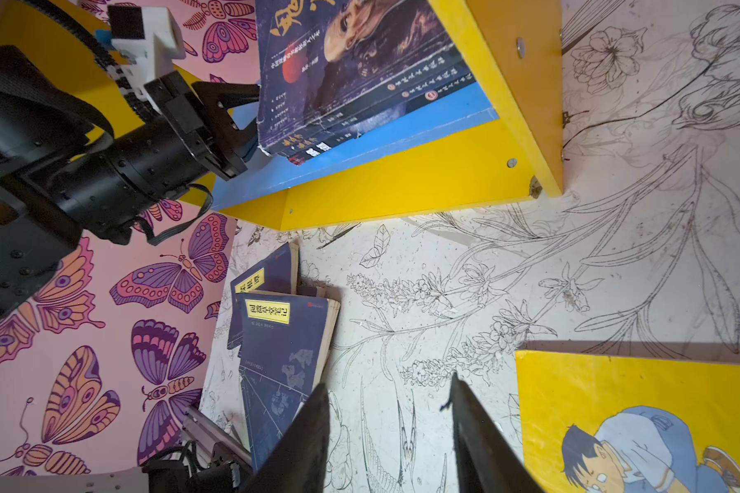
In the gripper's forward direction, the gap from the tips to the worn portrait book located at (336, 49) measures 18cm.
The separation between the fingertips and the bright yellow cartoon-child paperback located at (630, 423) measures 20cm.
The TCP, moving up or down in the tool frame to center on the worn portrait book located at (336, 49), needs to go 11cm up.
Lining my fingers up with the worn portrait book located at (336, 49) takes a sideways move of 3cm to the left.
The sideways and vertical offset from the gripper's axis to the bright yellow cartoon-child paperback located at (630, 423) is 16cm to the right and 10cm down.
